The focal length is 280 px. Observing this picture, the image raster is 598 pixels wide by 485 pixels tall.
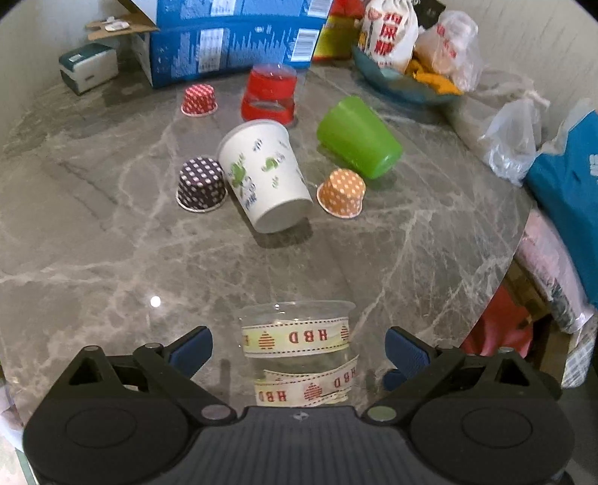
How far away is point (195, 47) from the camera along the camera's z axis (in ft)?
1.088

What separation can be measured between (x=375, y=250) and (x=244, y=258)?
0.411ft

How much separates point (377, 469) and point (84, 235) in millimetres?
276

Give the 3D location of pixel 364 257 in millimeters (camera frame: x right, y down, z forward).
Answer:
(61, 14, 259)

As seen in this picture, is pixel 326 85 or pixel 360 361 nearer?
pixel 360 361

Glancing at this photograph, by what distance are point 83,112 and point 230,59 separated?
25.1cm

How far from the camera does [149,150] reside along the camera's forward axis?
0.277 metres

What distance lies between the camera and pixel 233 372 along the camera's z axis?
7.06 inches

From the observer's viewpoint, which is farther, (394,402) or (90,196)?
(90,196)

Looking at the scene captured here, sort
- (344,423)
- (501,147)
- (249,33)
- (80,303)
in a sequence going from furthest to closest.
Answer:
(501,147), (249,33), (80,303), (344,423)

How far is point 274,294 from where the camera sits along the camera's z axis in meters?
0.219

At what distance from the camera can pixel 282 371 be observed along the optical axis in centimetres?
12.9

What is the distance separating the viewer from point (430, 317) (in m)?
0.240

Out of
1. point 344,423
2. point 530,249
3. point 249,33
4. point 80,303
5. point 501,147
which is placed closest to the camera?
point 344,423

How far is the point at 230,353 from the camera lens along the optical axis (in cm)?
18.6

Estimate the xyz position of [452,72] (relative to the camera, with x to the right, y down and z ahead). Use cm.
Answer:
(29.7, -34.2, 41.6)

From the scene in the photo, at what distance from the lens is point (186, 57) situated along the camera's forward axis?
338mm

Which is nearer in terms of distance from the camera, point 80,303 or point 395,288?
point 80,303

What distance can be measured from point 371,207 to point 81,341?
0.305m

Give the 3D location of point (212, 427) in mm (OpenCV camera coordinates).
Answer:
(-19, 40, 50)

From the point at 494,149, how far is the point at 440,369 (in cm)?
51.4

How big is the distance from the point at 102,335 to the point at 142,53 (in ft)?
1.382

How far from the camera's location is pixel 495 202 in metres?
0.388
